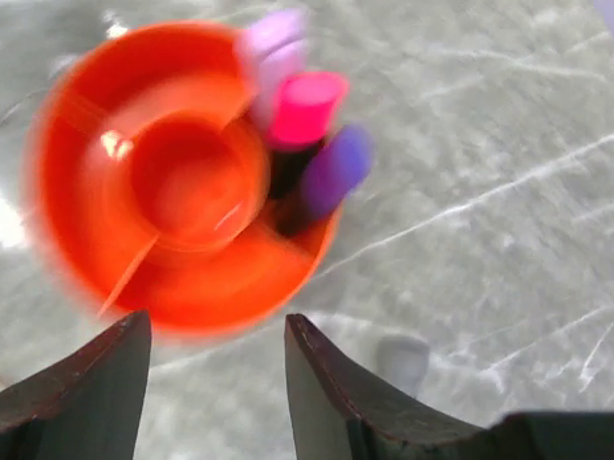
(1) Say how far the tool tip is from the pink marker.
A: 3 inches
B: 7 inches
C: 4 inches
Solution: C
